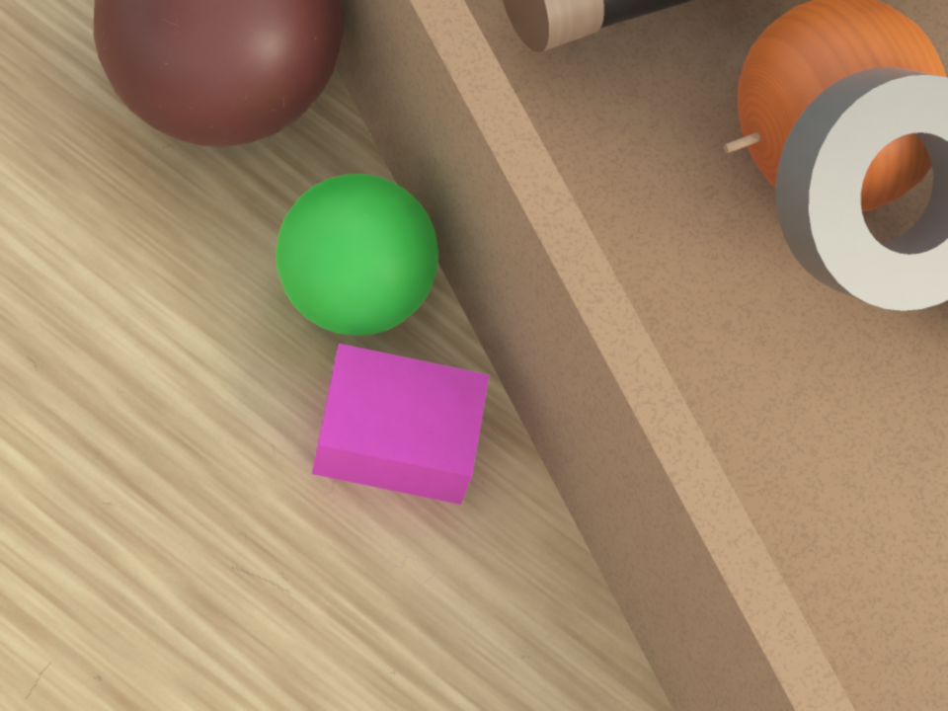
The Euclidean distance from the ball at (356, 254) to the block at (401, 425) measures 0.045 m.
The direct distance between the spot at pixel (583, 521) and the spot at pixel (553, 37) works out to 0.133 m.
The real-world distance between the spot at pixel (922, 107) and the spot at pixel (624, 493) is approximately 0.128 m.
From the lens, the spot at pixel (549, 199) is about 0.652 m away.
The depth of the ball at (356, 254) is 0.677 m.
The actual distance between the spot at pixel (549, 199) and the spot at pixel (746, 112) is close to 0.094 m.
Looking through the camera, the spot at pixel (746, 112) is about 0.722 m away.
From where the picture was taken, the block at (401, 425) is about 0.682 m away.
